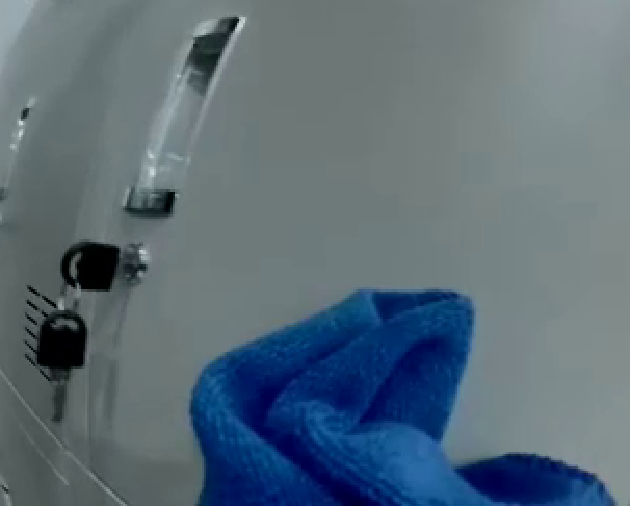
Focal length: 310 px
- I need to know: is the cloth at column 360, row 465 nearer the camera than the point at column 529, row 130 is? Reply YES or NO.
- YES.
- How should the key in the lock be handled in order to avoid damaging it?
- Turn it gently, without bending it
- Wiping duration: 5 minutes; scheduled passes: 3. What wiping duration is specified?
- 5 minutes
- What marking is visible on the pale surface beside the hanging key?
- A row of short black diagonal lines
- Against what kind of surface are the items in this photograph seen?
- The items are seen against a smooth, plain grey surface fitted with a handle and a lock.
